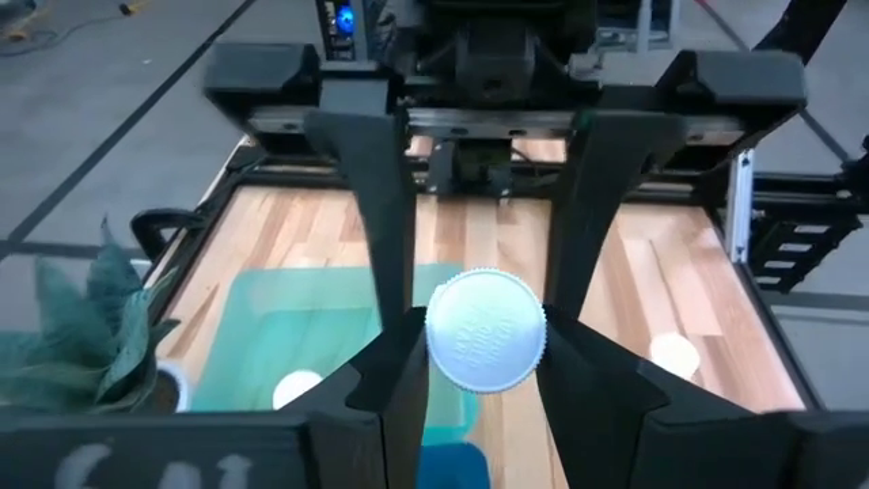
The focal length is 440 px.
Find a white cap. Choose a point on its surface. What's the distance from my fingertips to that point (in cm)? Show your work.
Where the fingertips would meet: at (479, 325), depth ~ 11.0 cm
White cap: at (484, 317), depth ~ 9.7 cm
Ahead = object depth - fingertip depth = 9.7 - 11.0 = -1.3 cm
Right of the fingertips ~ 0.0 cm
Down from the fingertips ~ -0.4 cm
Straight-line distance = sqrt(ahead**2 + right**2 + down**2) = sqrt((-1.3)**2 + 0.0**2 + (-0.4)**2) = 1.4 cm
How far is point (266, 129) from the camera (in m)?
0.151
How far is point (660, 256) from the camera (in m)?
0.613
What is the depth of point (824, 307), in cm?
156.0
